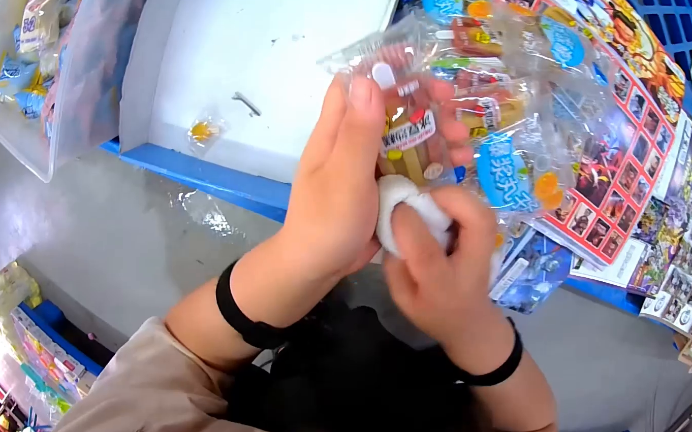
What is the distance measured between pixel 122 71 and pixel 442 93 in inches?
13.16

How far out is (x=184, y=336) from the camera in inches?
8.89

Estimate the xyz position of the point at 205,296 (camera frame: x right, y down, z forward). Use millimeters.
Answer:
(-111, 63, 220)

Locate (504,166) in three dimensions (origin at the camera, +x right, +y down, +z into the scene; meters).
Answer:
(0.115, -0.037, 0.206)

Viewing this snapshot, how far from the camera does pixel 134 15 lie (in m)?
0.234

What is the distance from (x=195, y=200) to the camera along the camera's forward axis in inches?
20.36

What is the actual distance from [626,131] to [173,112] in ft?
1.813

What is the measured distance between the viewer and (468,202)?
0.518ft

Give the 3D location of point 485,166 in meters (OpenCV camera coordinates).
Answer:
(0.100, -0.036, 0.208)

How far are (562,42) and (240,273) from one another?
11.43 inches

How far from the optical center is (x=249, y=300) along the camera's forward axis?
7.87 inches

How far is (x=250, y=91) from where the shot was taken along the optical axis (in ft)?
1.030

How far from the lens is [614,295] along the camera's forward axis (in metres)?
0.396

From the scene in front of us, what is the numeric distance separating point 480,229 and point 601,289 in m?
0.446

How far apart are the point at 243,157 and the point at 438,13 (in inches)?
10.07

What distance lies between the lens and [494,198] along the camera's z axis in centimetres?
21.7

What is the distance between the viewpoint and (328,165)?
145 millimetres
